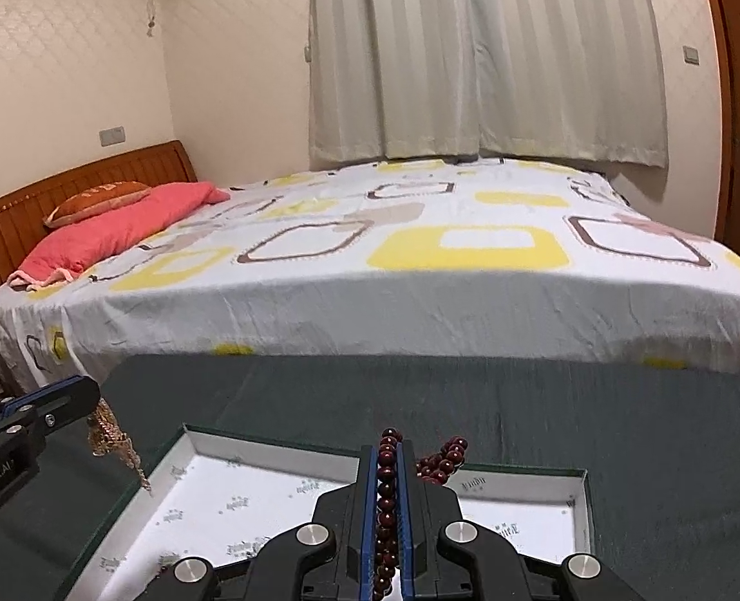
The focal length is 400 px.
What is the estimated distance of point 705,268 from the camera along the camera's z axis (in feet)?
1.318

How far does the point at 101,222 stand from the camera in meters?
1.110

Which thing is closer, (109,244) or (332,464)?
(332,464)

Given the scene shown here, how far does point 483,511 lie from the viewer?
23.0 cm

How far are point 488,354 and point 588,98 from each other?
5.013ft

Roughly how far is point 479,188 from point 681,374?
29.10 inches

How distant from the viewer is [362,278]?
18.75 inches

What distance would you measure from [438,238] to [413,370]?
22.9 cm

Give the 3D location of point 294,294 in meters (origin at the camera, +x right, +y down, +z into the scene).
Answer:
(-0.098, -0.009, 0.507)

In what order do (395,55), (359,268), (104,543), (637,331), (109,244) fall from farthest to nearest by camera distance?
(395,55) → (109,244) → (359,268) → (637,331) → (104,543)

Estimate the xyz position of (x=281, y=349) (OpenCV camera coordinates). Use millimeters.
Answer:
(-118, 64, 515)

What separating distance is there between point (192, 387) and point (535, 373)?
40.8 cm

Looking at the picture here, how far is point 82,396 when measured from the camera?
6.10 inches

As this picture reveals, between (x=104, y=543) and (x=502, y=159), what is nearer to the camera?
(x=104, y=543)

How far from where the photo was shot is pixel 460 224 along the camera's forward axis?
63.6 cm

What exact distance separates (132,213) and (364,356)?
1197 mm

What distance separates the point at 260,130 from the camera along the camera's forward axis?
190.0cm

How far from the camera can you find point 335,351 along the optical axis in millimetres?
492

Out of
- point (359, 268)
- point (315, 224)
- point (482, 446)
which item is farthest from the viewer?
point (315, 224)

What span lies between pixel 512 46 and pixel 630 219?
116.7cm

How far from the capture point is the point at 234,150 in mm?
1978

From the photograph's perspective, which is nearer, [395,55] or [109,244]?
[109,244]

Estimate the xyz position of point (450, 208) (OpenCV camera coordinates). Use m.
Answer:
(0.159, -0.188, 0.769)
